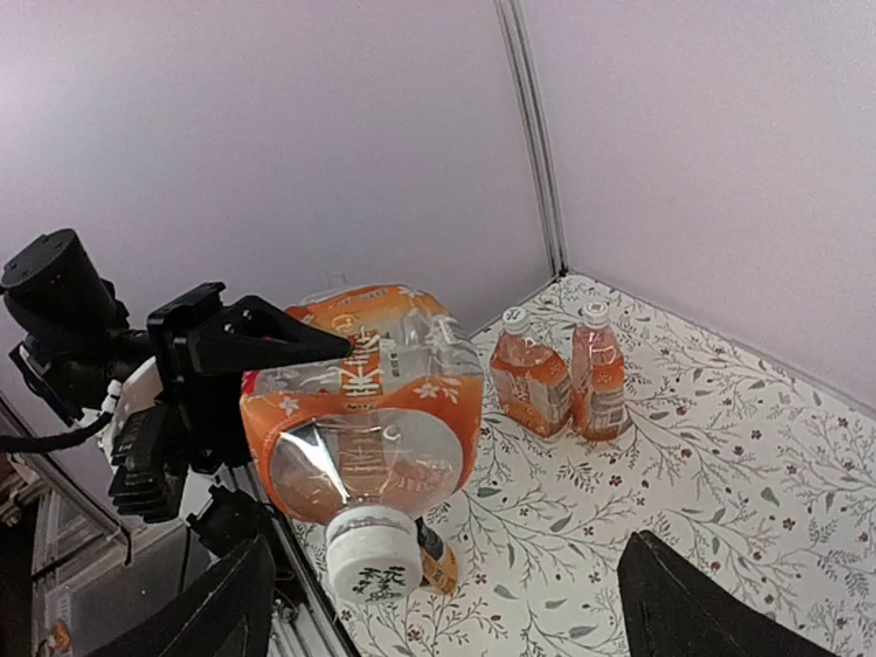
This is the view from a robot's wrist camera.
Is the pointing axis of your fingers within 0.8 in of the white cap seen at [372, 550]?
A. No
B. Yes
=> A
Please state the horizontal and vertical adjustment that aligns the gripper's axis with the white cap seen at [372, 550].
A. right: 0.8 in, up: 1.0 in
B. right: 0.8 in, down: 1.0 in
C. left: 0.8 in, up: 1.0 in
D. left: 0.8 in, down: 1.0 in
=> D
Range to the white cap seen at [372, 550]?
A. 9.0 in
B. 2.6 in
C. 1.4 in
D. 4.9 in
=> D
